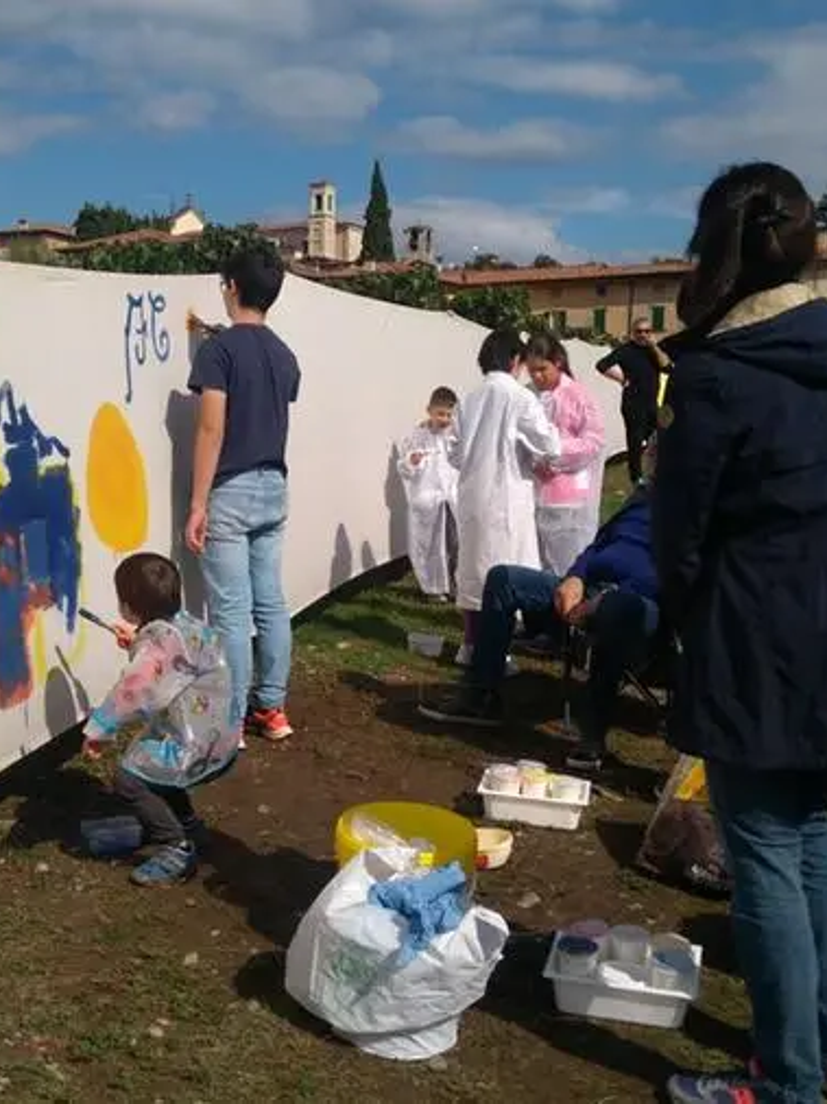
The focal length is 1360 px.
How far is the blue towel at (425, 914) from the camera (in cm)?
324.2
